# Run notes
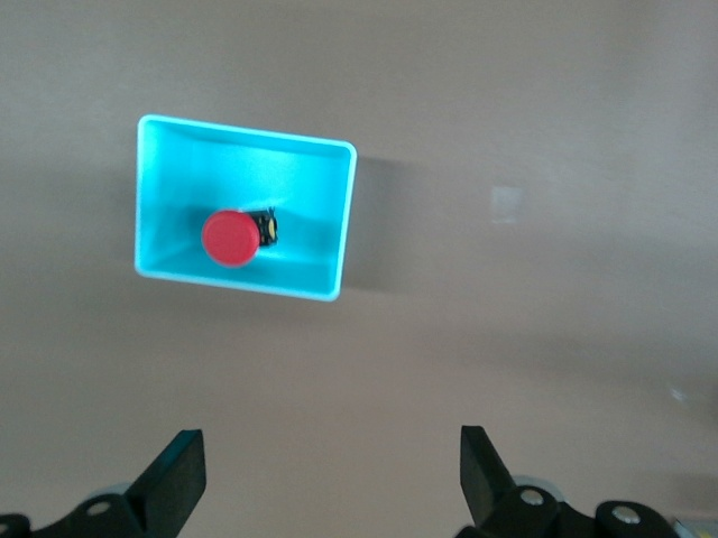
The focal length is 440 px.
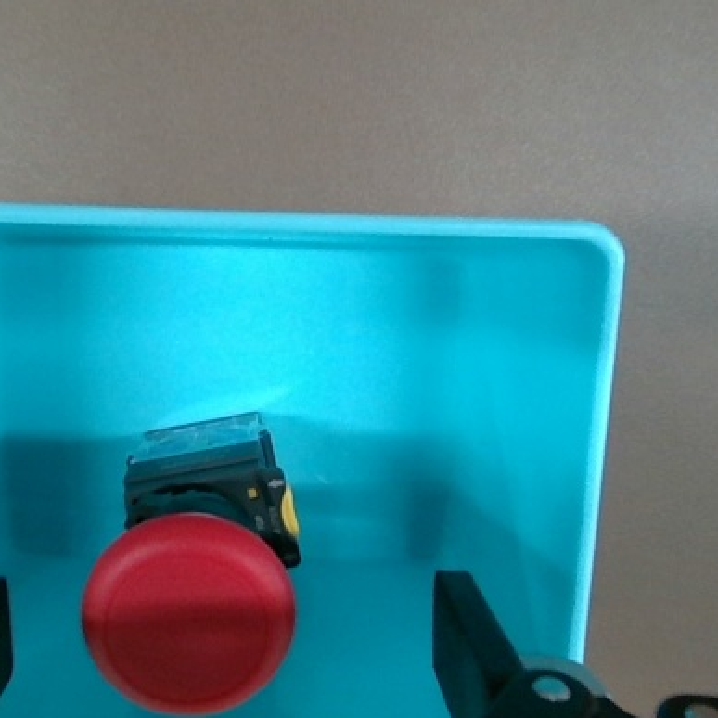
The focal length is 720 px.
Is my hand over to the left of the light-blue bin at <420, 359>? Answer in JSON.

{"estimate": true}

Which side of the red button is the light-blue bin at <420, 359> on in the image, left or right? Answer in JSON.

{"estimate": "right"}

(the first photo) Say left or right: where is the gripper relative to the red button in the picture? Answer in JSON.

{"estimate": "right"}

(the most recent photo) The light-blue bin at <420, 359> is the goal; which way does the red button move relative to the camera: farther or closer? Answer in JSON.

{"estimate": "farther"}

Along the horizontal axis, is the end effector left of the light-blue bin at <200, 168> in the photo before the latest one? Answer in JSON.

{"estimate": false}

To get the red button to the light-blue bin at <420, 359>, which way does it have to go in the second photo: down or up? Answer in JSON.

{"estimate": "up"}

